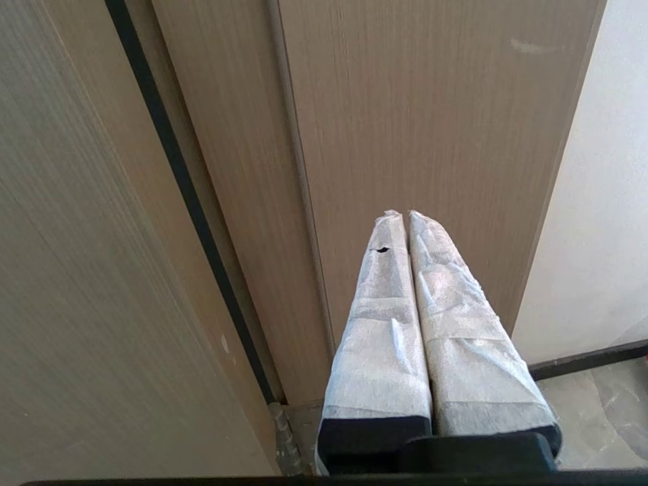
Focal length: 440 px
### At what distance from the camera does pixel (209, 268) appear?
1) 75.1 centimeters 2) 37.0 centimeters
2

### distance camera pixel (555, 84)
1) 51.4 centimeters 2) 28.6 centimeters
2

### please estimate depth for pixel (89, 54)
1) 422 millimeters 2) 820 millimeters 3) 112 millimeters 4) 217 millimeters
4

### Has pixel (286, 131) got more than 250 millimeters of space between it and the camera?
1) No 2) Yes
2

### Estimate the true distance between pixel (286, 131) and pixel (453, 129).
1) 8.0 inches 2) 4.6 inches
2

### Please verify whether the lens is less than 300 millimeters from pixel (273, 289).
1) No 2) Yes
1

